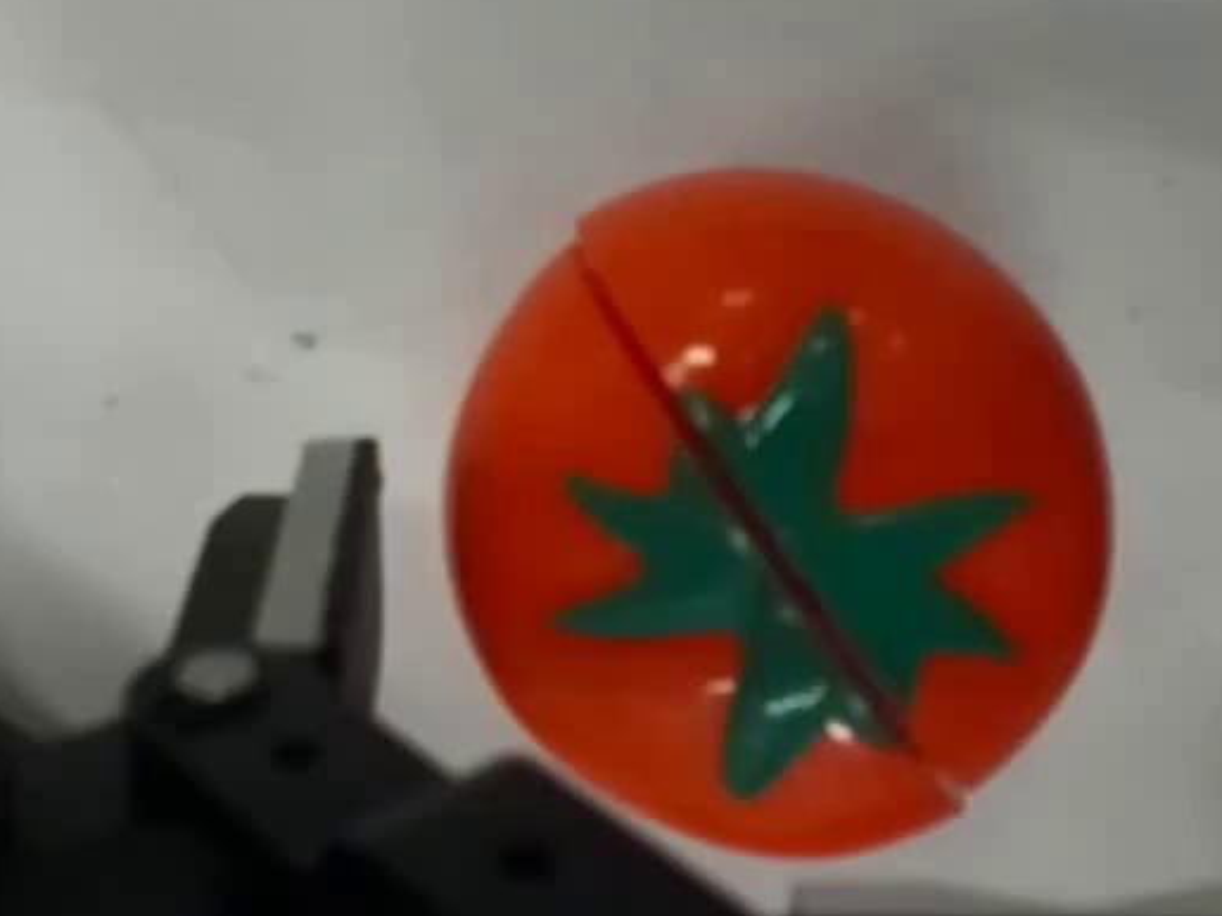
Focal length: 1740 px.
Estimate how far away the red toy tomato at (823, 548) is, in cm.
14.6
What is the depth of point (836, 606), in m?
0.140
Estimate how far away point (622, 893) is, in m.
0.089
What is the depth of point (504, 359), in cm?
15.0
